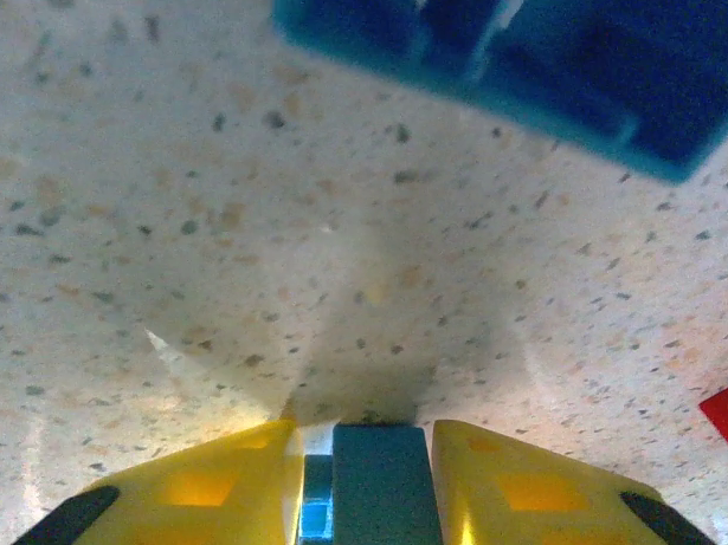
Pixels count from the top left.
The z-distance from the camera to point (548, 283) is seven centimetres.
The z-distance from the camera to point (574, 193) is six centimetres.
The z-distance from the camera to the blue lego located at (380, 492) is eight centimetres.
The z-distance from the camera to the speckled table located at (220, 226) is six centimetres.
